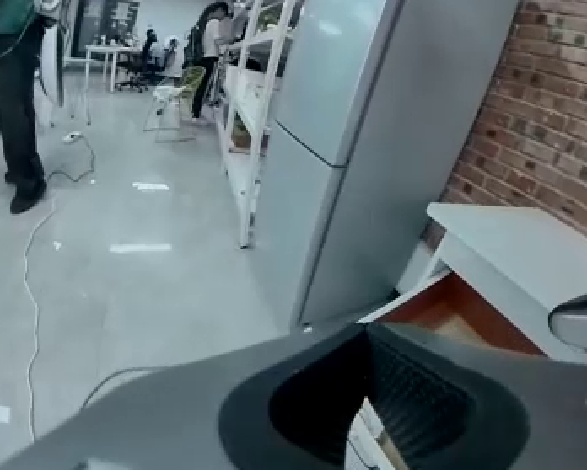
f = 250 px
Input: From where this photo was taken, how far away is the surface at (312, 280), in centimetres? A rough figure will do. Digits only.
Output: 85
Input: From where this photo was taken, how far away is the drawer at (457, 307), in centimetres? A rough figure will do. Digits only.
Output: 44
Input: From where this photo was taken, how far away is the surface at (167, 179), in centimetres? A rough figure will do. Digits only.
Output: 186
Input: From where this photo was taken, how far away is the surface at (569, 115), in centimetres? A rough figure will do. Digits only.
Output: 42
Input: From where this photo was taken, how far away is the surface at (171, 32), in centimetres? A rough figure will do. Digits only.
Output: 391
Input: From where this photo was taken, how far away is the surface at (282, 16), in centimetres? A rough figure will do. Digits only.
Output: 78
